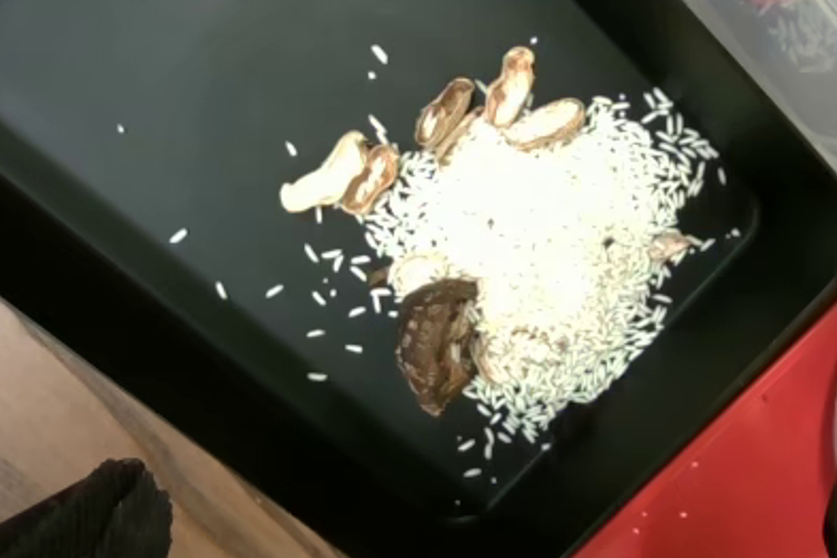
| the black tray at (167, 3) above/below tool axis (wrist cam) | 48 mm up |
